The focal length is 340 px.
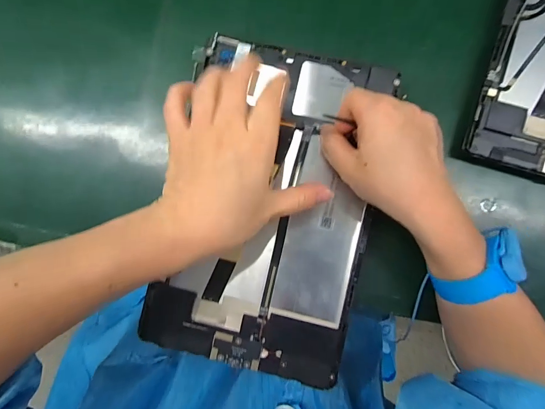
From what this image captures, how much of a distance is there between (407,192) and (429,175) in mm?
18

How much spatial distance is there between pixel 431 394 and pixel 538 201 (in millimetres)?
173

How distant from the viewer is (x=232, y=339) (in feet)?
0.830

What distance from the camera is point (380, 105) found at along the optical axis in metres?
0.209

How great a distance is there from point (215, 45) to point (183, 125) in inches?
4.12

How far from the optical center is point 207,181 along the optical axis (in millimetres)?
180

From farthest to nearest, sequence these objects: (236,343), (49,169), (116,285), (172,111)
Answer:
(49,169) > (236,343) > (172,111) > (116,285)

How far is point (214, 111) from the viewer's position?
189 millimetres

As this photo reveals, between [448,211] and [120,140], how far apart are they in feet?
0.851

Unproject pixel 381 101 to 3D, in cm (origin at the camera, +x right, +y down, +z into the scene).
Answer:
(6.7, -6.4, 21.1)

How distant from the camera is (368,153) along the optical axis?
8.17 inches

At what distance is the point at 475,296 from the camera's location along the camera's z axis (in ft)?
0.713

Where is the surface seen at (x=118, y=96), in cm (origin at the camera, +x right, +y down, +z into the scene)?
(-14.1, -9.9, 31.5)

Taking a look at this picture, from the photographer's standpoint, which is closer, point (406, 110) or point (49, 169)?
point (406, 110)

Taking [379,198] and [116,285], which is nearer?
[116,285]

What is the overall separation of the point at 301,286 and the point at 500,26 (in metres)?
0.251

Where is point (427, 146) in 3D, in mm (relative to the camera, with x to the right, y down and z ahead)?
(94, -35, 207)

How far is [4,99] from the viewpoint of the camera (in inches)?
11.60

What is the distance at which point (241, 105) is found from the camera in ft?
0.618

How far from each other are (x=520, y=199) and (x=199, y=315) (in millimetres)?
267

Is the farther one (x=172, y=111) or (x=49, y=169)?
(x=49, y=169)

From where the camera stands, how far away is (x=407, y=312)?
27.2 centimetres

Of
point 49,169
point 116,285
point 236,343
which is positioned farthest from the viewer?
point 49,169
